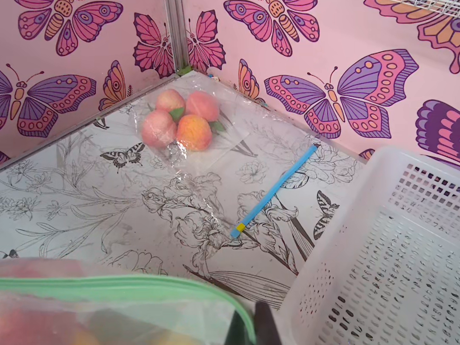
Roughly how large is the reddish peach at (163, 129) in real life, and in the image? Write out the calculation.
Actual size ~ 6.3 cm
Opposite edges: (143, 125), (176, 132)
Apparent size = sqrt((176 - 143)**2 + (132 - 125)**2) = 34 px
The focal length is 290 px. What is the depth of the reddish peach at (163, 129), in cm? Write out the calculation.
Depth = focal length * actual size / apparent size = 290 * 6.3 / 34 = 53.7 cm
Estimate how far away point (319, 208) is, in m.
0.513
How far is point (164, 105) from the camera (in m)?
0.589
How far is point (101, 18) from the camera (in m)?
0.641
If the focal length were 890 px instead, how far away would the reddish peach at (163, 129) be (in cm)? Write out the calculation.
Depth = focal length * actual size / apparent size = 890 * 6.3 / 34 = 164.9 cm
